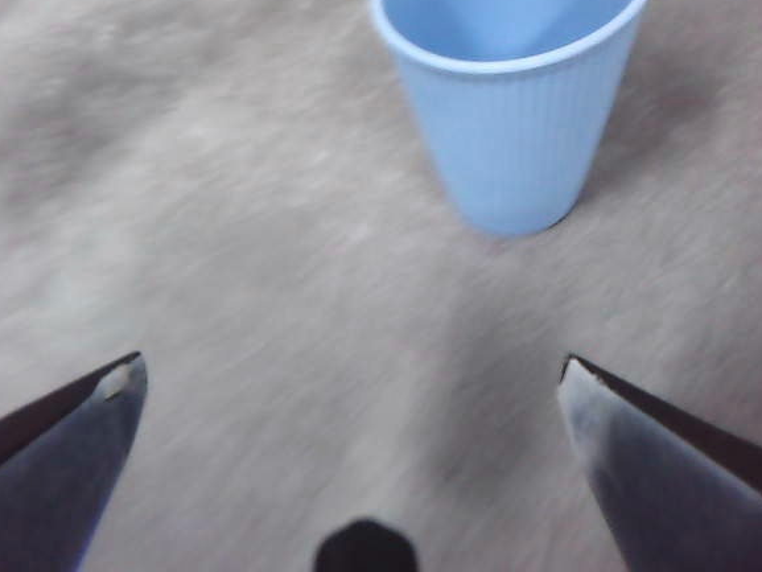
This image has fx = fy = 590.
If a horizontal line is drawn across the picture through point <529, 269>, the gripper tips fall below it.
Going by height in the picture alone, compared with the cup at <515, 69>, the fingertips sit lower.
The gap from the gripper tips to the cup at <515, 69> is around 0.09 meters.
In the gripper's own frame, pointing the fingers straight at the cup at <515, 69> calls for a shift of 0.04 meters to the right and 0.06 meters up.
